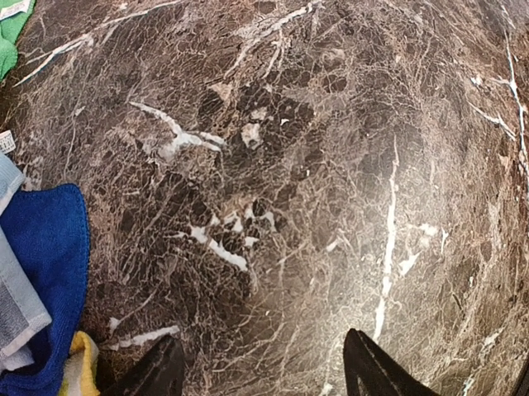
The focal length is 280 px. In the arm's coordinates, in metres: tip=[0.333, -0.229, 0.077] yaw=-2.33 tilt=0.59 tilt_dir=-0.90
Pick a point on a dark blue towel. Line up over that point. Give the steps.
Dark blue towel: at (45, 223)
Spot straight below the gripper: (253, 311)
Gap right in the image: about -0.132 m
Gap up in the image: about 0.049 m
Image right, in the arm's axes = (cos(yaw), sin(yaw)) = (cos(-2.33), sin(-2.33)) = (-0.688, -0.725)
Image up, in the arm's axes = (-sin(yaw), cos(yaw)) = (0.725, -0.688)
Move = gap right * image right + gap up * image up = -0.132 * (-0.688, -0.725) + 0.049 * (0.725, -0.688) = (0.126, 0.062) m
Target = tip + move = (0.333, -0.229) + (0.126, 0.062) = (0.459, -0.167) m
Distance to move = sqrt(0.126^2 + 0.062^2) = 0.140 m
Already lined up (within 0.02 m)? 0.140 >= 0.02, so no
